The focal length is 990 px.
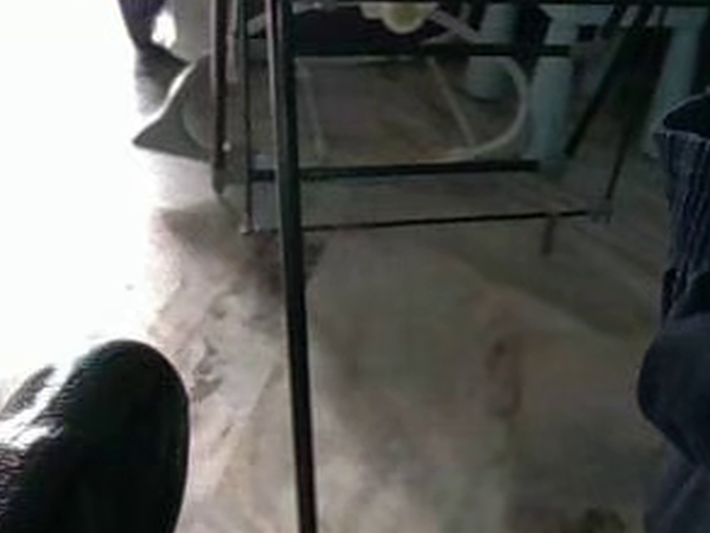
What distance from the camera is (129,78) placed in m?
1.68

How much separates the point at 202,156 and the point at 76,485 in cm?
142.9

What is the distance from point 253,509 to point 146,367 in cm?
92.4

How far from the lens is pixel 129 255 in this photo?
4.276ft

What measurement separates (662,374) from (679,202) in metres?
0.04

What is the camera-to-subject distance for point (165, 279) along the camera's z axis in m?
1.27

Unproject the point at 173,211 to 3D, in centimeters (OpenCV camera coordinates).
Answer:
(-24.5, -7.2, 138.7)

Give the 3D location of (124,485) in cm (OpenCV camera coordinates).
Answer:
(-1.9, 1.8, 8.1)

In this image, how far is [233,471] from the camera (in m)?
1.02

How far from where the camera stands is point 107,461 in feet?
0.26

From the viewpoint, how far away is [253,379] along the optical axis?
113.4 cm

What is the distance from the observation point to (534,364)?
118.8 cm

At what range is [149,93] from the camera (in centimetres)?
164.7

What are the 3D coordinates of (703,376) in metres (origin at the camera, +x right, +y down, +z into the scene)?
(0.076, 0.024, 0.209)

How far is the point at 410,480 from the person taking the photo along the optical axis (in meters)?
1.03
